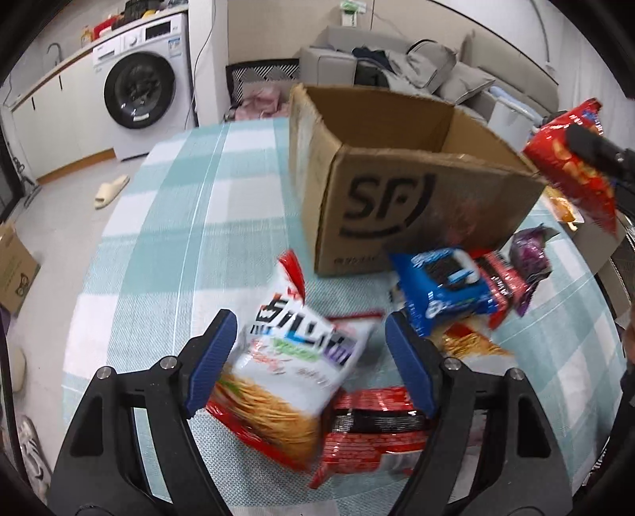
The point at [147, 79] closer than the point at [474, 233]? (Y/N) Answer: N
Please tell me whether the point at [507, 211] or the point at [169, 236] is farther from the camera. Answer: The point at [169, 236]
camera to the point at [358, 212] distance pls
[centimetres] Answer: 14.3 centimetres
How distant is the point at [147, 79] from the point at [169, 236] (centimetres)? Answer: 151.8 centimetres
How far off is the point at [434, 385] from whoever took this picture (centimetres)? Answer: 6.2 centimetres
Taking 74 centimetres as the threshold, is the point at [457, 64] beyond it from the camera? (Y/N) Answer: Y
